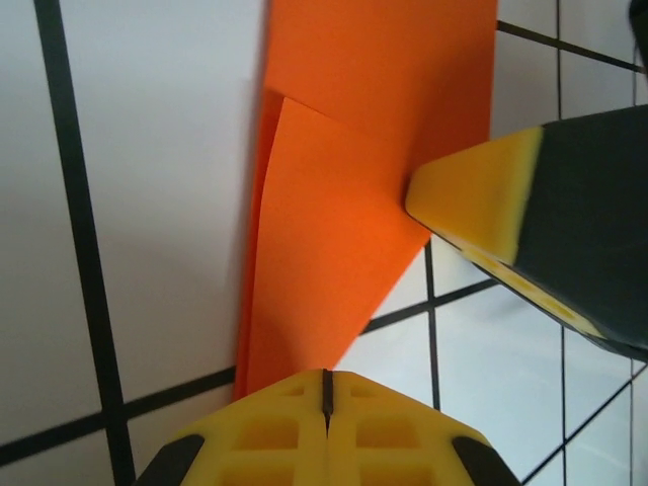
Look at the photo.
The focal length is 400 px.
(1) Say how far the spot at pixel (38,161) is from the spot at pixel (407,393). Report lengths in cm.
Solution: It's about 12.0 centimeters.
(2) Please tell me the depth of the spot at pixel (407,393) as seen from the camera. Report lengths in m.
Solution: The depth is 0.133 meters.
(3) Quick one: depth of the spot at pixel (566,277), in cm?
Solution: Estimated at 9.2 centimeters.
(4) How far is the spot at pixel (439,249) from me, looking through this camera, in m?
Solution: About 0.140 meters from the camera.
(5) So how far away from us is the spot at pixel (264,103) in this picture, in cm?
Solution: Roughly 9.7 centimeters from the viewpoint.
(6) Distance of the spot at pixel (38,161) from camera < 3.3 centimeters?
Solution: No
